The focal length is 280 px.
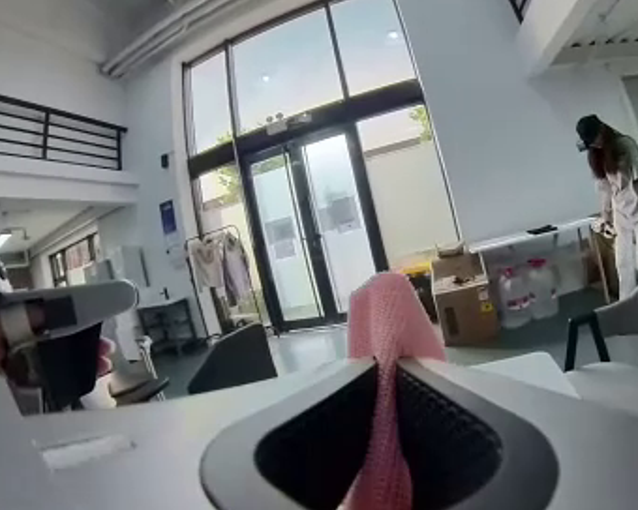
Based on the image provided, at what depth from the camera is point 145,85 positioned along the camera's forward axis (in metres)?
3.835

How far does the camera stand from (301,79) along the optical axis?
125.50 inches

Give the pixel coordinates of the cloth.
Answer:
(387,396)

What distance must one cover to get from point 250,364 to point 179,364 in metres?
2.667

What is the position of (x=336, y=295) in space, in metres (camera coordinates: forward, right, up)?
(3.382, 0.200, -0.476)

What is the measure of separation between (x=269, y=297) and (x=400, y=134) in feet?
8.130

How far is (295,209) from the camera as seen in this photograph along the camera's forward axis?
3411 millimetres

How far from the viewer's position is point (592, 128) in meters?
1.103

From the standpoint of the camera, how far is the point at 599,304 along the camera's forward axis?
155.5 centimetres

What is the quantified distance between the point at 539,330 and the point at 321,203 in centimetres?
255.9

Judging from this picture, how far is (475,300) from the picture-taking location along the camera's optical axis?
1.917m

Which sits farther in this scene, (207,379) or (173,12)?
(173,12)

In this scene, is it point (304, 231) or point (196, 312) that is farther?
point (196, 312)

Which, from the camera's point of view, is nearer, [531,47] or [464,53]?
[531,47]

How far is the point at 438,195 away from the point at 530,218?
3.205 feet

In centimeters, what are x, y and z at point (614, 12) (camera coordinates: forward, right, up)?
(102.3, 235.6, 203.6)

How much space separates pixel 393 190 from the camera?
2953 millimetres

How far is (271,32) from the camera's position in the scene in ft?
10.762
